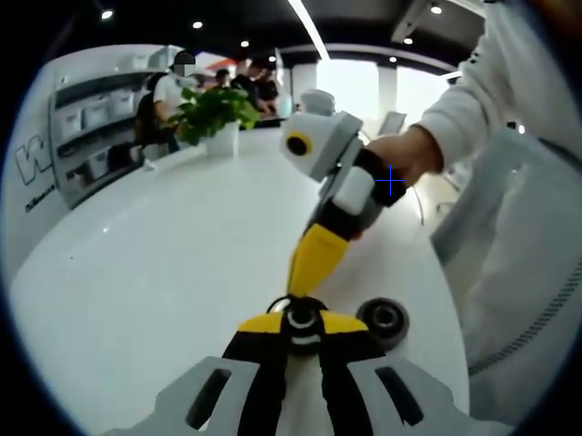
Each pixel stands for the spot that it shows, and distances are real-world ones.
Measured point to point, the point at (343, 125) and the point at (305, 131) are 3.6 cm apart.
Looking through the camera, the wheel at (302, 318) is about 12.3 cm away.
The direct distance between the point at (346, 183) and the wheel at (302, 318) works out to 9.9 cm.
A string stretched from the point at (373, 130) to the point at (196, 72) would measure 433.7 cm.
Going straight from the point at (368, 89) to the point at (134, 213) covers 548.7 cm.
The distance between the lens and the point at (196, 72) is 180.0 cm.
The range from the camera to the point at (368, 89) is 392.6 cm.
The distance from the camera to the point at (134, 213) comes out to 31.0 cm.
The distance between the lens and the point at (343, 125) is 15.2 cm.
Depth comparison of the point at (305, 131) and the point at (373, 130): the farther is the point at (373, 130).
